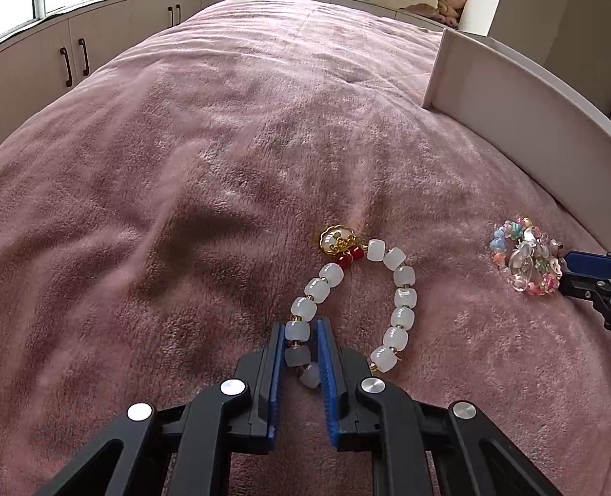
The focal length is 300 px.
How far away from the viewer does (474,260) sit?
152 mm

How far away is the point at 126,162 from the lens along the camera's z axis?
0.14 meters

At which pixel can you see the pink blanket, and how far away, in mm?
[171, 164], 149 mm

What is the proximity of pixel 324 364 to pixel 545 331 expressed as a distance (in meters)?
0.14

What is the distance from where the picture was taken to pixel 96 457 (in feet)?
0.15

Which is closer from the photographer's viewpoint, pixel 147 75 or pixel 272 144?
pixel 272 144

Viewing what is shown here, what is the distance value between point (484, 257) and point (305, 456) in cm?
14.5

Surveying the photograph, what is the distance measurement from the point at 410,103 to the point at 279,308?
0.26 meters

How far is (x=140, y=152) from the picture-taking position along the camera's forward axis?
15.0cm

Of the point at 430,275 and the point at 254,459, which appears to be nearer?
the point at 254,459

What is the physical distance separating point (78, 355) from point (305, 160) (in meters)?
0.15

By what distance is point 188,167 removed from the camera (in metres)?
0.15

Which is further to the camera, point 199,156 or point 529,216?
point 529,216

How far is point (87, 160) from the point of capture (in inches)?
5.61

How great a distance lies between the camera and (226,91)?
20.6 cm

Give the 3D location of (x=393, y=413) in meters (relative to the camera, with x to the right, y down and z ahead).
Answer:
(0.023, 0.042, 0.066)

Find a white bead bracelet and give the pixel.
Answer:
(400, 295)

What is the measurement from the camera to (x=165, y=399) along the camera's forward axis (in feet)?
0.28

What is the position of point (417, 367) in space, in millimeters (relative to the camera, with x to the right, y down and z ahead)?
(46, 48, 109)
